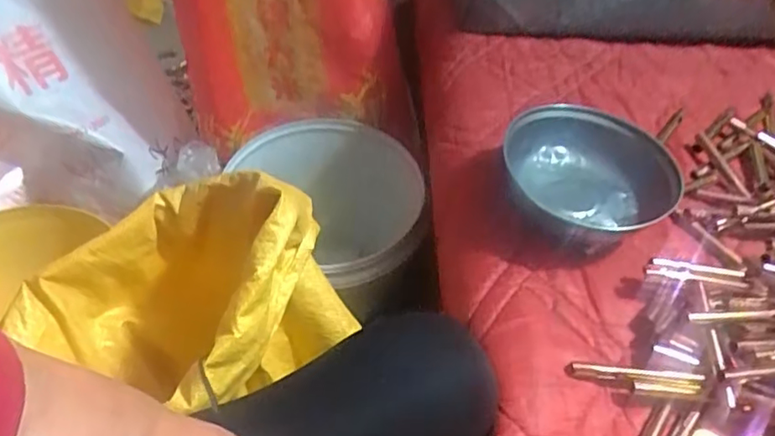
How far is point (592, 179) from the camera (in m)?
0.45
